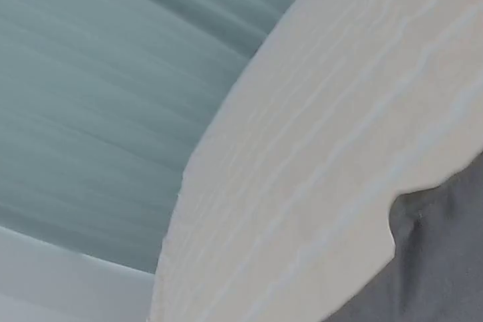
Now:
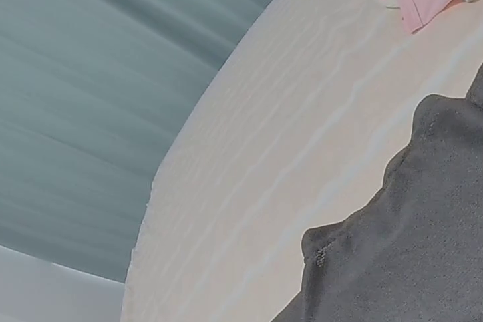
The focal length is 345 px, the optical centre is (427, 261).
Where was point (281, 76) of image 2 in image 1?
[329, 52]
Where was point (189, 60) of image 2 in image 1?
[221, 50]
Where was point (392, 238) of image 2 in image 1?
out of view
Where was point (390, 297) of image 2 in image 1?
out of view
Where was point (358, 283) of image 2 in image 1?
[475, 251]
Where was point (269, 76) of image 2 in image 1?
[314, 53]
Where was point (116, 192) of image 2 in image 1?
[145, 184]
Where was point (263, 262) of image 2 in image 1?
[323, 240]
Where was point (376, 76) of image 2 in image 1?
[454, 37]
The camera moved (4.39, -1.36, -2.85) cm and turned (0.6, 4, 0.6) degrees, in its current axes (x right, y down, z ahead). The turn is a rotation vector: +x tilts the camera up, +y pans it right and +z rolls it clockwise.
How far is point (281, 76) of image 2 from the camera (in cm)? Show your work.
Same point in image 1: (329, 52)
Lens distortion: too large to triangulate
Estimated depth ~ 43.2 cm
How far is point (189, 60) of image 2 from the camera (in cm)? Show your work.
Same point in image 1: (221, 50)
Lens distortion: too large to triangulate
Estimated depth ~ 115.9 cm
